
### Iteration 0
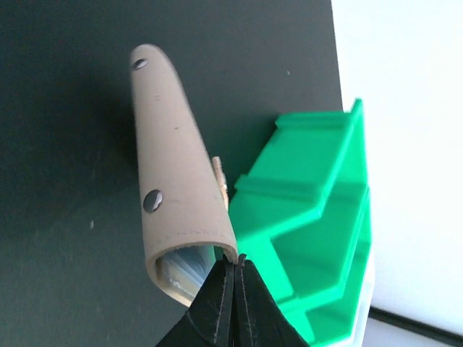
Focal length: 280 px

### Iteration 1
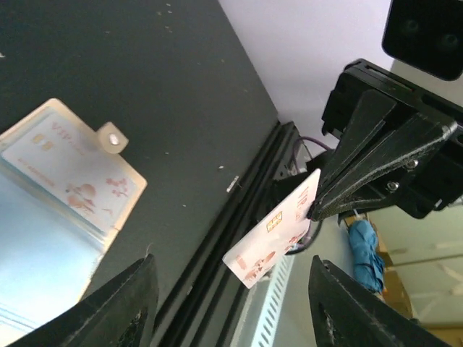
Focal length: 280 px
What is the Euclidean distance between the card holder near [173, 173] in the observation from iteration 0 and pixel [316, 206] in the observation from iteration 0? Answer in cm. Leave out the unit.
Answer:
12.5
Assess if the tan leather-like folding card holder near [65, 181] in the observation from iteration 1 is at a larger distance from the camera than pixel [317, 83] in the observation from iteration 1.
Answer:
No.
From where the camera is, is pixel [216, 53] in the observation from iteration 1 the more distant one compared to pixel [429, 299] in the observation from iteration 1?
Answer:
No.
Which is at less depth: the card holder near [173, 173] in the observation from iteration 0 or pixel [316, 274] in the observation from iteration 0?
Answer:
card holder near [173, 173] in the observation from iteration 0
